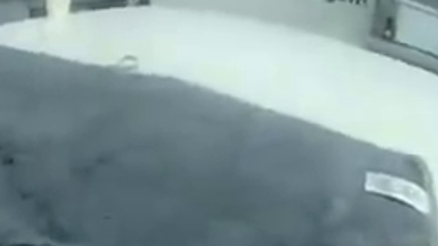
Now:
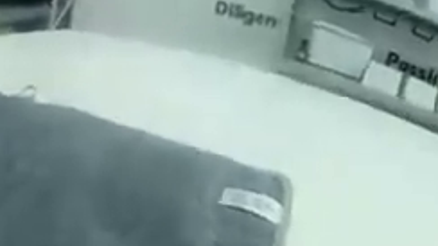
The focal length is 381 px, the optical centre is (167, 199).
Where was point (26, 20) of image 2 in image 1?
[101, 1]
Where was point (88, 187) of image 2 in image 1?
[215, 166]
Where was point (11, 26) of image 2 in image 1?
[88, 5]
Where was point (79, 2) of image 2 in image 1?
out of view
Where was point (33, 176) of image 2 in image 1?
[147, 152]
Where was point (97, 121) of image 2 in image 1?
[208, 93]
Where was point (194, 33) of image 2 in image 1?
[278, 11]
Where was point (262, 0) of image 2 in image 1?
out of view
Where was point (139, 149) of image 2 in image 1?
[262, 124]
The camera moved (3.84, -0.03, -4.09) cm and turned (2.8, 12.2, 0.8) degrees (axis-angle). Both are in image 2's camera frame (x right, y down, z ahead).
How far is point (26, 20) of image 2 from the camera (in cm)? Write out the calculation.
Same point in image 1: (101, 1)
Lens distortion: too large to triangulate
Depth ≈ 251.3 cm
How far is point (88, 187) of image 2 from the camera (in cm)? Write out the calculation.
Same point in image 1: (215, 166)
Lens distortion: small
Without the rotation = (215, 166) rotated by (-2.8, -12.2, -0.8) degrees = (133, 185)
Parallax in x = 133 - 88 = 45 px
Pixels from centre = 133 - 167 = -34 px
Depth = (focal length × move right - pixels from centre × move ahead) / parallax = (381 × 3.84 - (-34) × (-4.09)) / 45 = (1463.04 - 139.06) / 45 = 1323.98 / 45 = 29.4 cm
